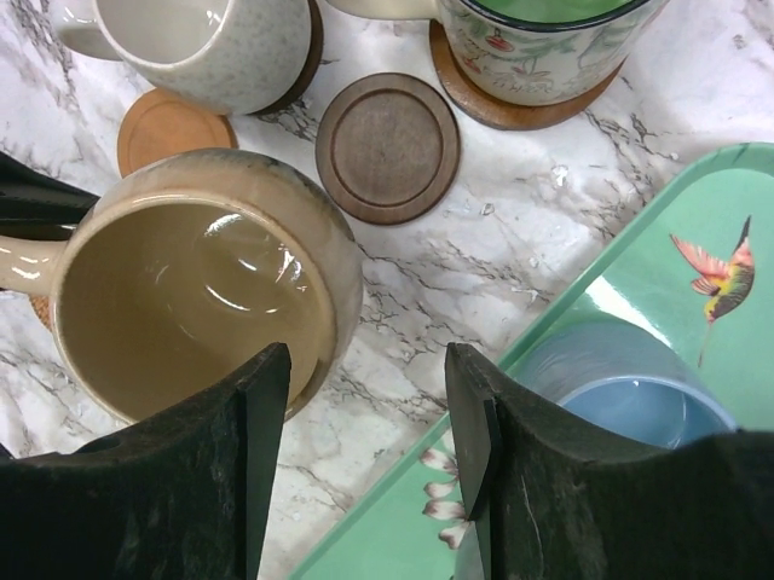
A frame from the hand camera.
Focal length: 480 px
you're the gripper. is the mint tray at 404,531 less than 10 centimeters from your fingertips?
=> Nope.
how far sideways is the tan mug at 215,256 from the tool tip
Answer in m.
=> 0.060 meters to the left.
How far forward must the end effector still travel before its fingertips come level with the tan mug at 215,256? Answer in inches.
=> 1.9 inches.
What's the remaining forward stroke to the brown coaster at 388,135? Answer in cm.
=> 17.4 centimeters.
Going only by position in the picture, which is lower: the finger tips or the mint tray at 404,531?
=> The mint tray at 404,531.
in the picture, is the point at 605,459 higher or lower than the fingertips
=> Lower.
